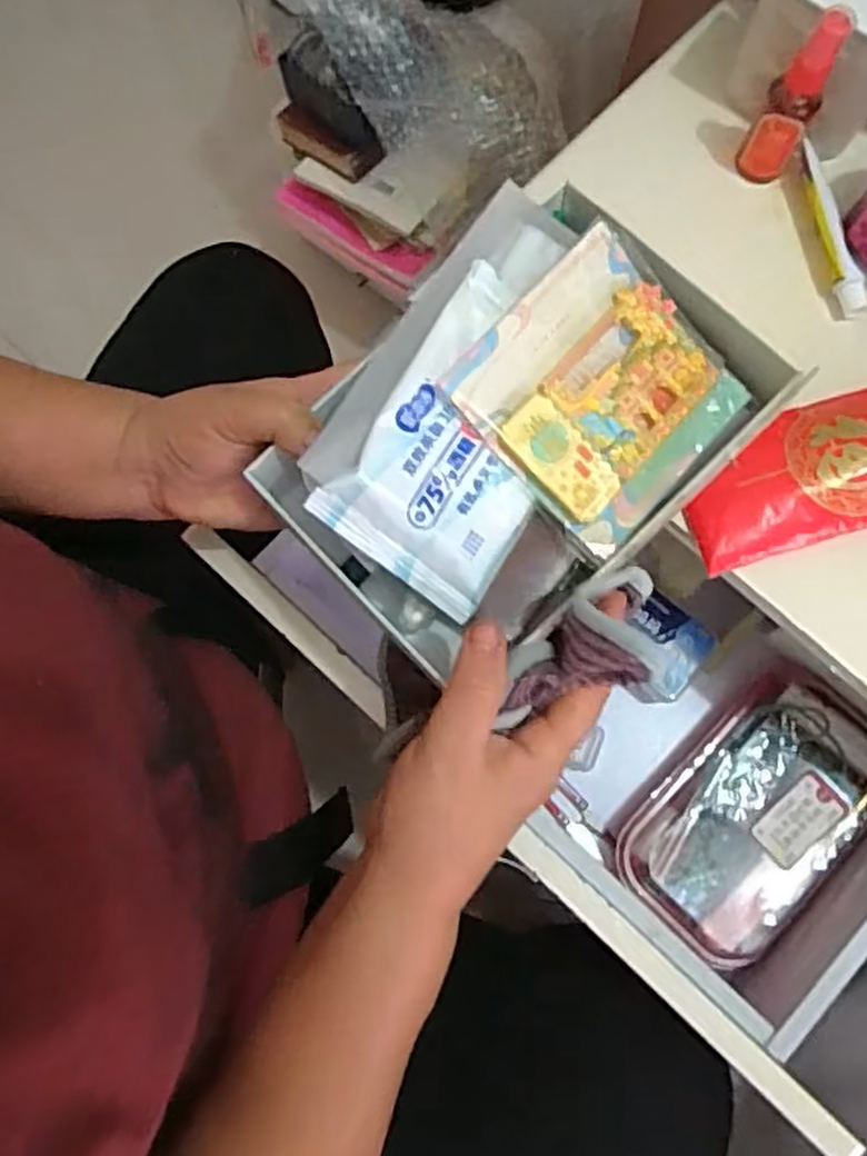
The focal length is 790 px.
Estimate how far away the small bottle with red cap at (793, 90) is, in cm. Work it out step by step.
Edge pixels: (765, 0), (765, 183)
Real span ≈ 10.4 cm
Span in the image = 183 - 0 = 183 px
Depth = focal length × real span / span in the image = 790 × 10.4 / 183 = 44.9 cm
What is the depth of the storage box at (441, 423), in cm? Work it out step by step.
Edge pixels: (680, 274), (361, 600)
Real span ≈ 19.1 cm
Span in the image = √((680 - 361)² + (600 - 274)²) = 456 px
Depth = focal length × real span / span in the image = 790 × 19.1 / 456 = 33.1 cm
